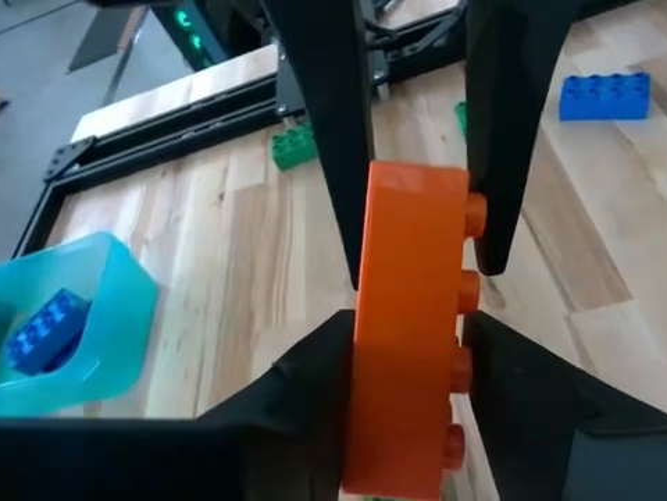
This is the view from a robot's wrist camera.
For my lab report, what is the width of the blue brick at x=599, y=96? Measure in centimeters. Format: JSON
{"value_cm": 3.3}

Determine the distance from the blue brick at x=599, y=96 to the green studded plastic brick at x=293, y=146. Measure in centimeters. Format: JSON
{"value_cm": 26.9}

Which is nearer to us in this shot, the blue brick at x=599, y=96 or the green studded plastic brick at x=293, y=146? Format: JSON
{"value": "blue brick"}

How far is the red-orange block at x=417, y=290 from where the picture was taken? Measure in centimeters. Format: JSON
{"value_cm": 9.0}

